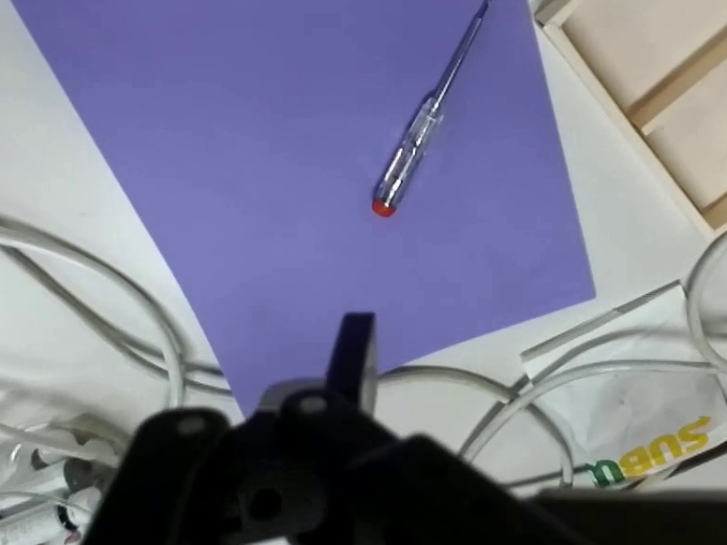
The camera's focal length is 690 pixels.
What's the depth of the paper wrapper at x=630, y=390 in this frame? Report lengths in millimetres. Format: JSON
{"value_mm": 491}
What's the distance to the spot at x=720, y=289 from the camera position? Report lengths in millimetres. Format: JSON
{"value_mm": 466}
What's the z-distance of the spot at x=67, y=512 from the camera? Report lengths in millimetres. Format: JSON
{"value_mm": 466}
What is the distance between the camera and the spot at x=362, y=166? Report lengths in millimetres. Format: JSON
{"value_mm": 421}
